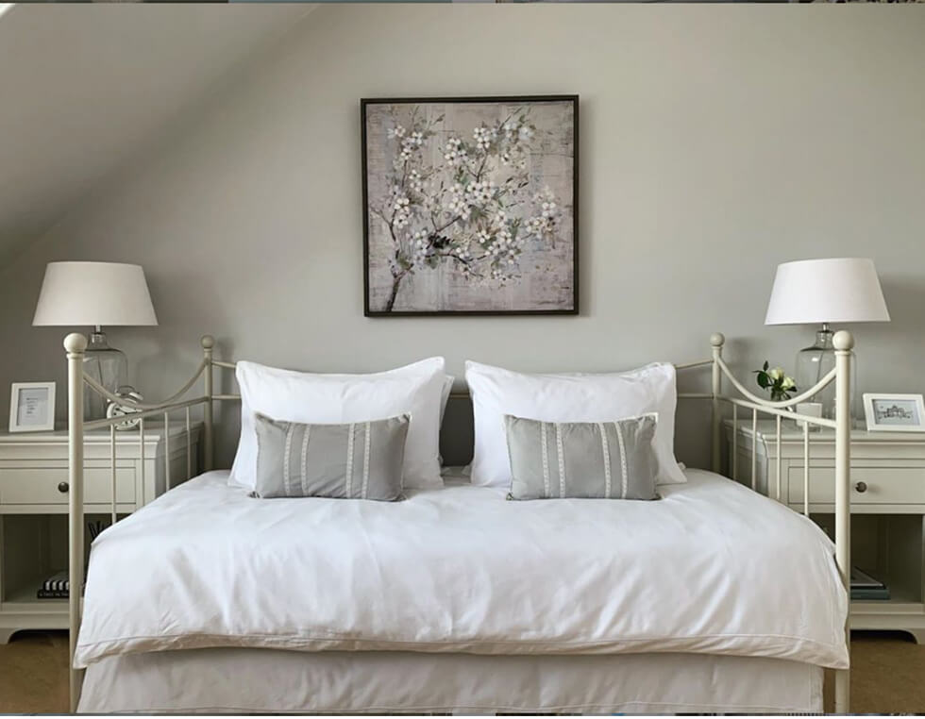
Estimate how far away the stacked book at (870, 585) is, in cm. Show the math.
Opposite edges: (850, 591), (889, 591)
True span ~ 12.2 cm
Span in pixels = 889 - 850 = 39 px
Focal length ~ 750 px
Depth = focal length * true span / span in pixels = 750 * 12.2 / 39 = 234.6 cm
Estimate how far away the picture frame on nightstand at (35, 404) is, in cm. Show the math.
Opposite edges: (31, 382), (31, 432)
True span ~ 15.7 cm
Span in pixels = 432 - 382 = 50 px
Depth = focal length * true span / span in pixels = 750 * 15.7 / 50 = 235.5 cm
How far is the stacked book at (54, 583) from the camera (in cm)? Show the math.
Opposite edges: (36, 591), (69, 591)
True span ~ 10.1 cm
Span in pixels = 69 - 36 = 33 px
Depth = focal length * true span / span in pixels = 750 * 10.1 / 33 = 229.5 cm
